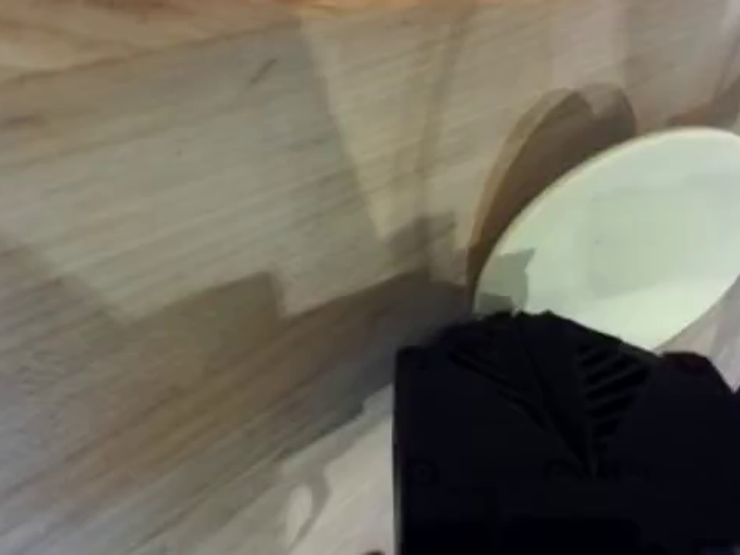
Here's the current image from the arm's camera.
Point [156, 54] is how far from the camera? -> 9.5cm
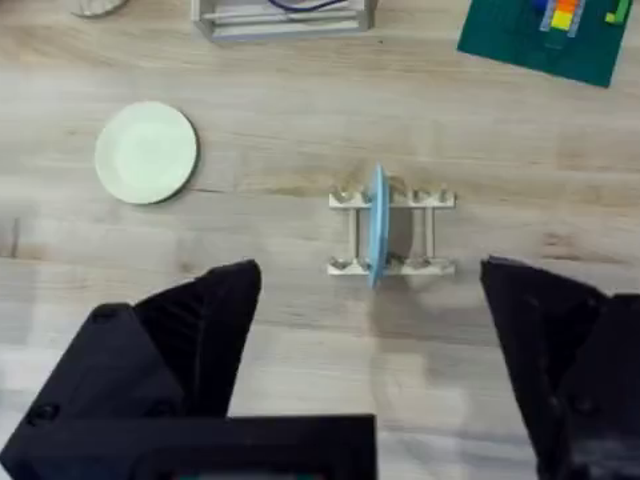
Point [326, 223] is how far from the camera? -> 51.0cm
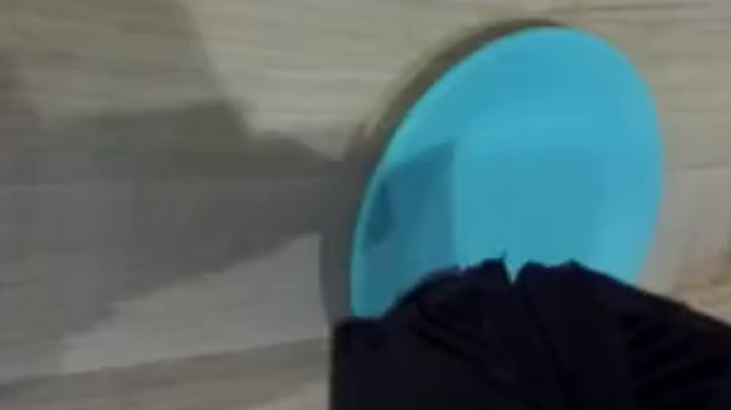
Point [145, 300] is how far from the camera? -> 20.0cm
